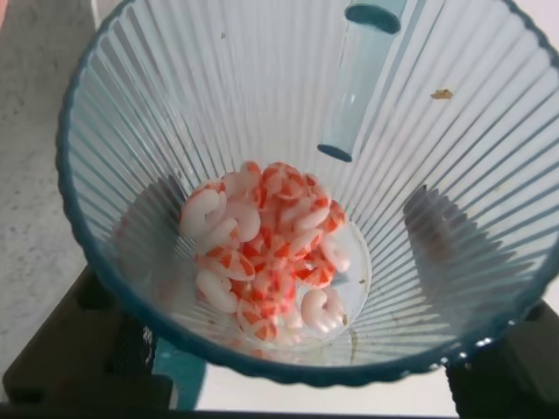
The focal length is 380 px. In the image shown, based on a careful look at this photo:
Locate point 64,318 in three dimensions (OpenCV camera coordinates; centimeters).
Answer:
(-4.4, 2.2, 7.4)

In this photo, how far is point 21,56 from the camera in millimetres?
203

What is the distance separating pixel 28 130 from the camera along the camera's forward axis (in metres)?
0.218

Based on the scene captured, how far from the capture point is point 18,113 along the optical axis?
20.9cm

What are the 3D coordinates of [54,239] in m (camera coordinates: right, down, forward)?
(-0.160, 0.021, 0.259)

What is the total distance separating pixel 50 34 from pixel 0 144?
0.073 metres

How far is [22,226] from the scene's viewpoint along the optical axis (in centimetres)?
23.0

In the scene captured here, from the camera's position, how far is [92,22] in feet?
0.806

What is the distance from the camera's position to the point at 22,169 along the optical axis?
0.725 feet

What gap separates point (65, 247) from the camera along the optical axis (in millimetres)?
272

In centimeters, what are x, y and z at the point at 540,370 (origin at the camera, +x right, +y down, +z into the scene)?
(4.9, 3.0, 7.2)

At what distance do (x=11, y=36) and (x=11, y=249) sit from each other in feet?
0.406

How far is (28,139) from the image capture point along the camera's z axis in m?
0.220

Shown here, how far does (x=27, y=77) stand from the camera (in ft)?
0.687
